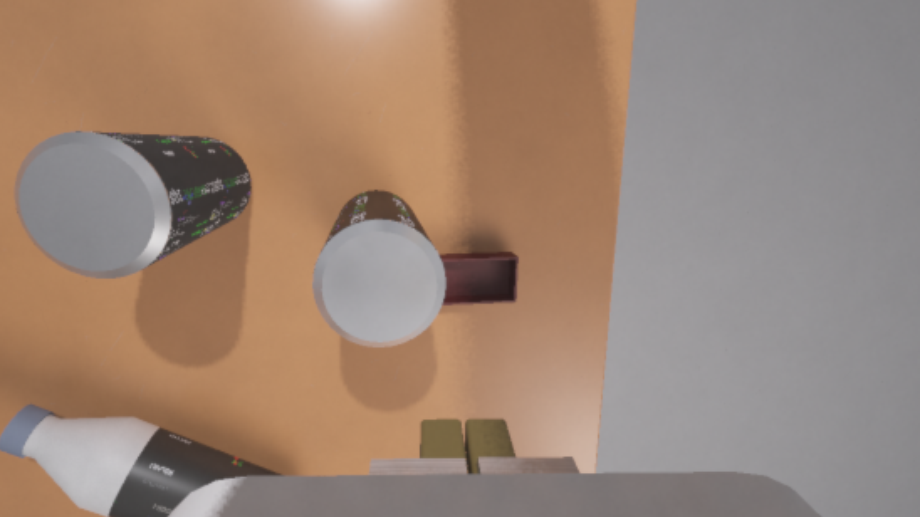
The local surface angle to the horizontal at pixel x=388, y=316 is 0 deg.
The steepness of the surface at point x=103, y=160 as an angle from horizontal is 1 deg.
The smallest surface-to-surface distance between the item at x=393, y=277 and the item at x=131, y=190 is 2.1 in.
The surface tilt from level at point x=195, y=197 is 90 deg.
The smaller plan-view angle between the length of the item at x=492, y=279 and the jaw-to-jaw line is 0 deg.
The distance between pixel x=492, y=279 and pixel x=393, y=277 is 6.1 in.
